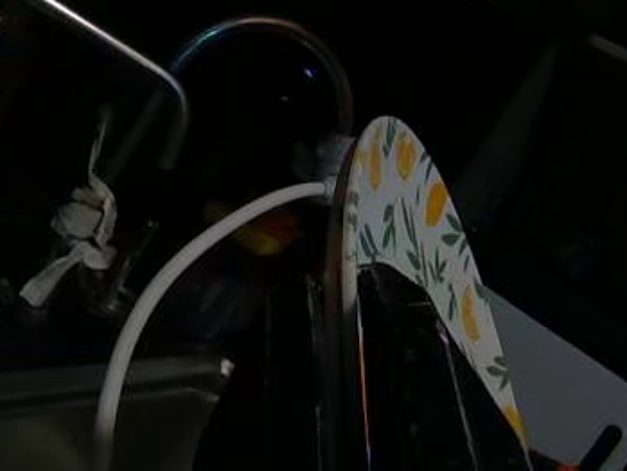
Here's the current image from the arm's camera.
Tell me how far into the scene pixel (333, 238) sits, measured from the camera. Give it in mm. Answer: approx. 113mm
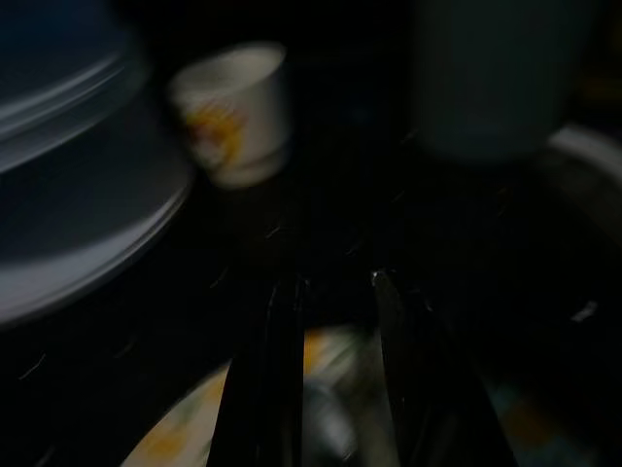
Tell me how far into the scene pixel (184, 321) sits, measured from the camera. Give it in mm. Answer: approx. 230mm
